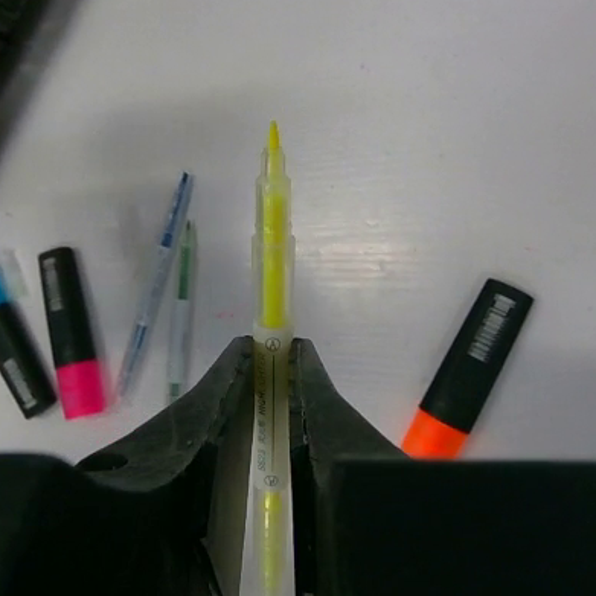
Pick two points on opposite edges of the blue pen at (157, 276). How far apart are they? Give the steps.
Real span ≈ 13.9 cm
Endpoints: (120, 396), (190, 175)
Span in the image = √((190 - 120)² + (396 - 175)²) = 232 px
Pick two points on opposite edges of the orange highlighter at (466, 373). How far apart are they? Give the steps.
Real span ≈ 2.5 cm
Endpoints: (442, 362), (492, 386)
Span in the image = √((492 - 442)² + (386 - 362)²) = 55 px
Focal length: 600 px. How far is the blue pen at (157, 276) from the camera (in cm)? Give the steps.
Distance from the camera = focal length · real span / span in the image = 600 · 13.9 / 232 = 35.9 cm
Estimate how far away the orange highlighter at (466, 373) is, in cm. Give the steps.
Distance from the camera = focal length · real span / span in the image = 600 · 2.5 / 55 = 27.3 cm
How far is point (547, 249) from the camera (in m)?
0.288
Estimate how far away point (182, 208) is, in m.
0.350
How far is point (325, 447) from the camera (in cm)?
8.1
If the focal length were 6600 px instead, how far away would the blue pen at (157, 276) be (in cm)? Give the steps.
Distance from the camera = focal length · real span / span in the image = 6600 · 13.9 / 232 = 395.4 cm
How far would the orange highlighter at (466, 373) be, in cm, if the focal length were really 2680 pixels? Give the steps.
Distance from the camera = focal length · real span / span in the image = 2680 · 2.5 / 55 = 121.8 cm
